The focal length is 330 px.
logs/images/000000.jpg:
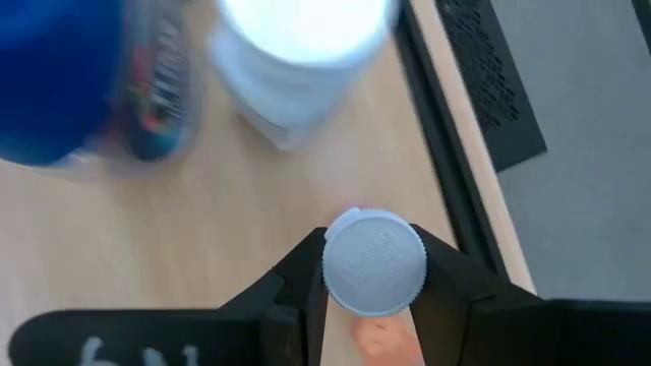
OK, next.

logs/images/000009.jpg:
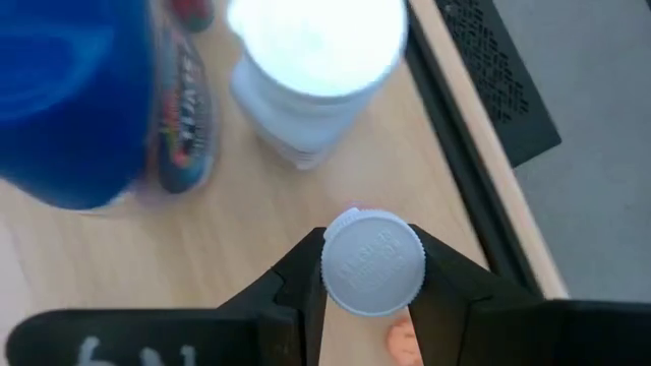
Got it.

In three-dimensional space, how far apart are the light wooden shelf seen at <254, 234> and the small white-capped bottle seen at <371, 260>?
0.084 m
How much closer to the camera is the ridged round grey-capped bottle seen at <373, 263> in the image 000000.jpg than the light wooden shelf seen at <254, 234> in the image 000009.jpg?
0.070 m
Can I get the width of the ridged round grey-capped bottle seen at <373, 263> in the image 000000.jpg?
0.026 m
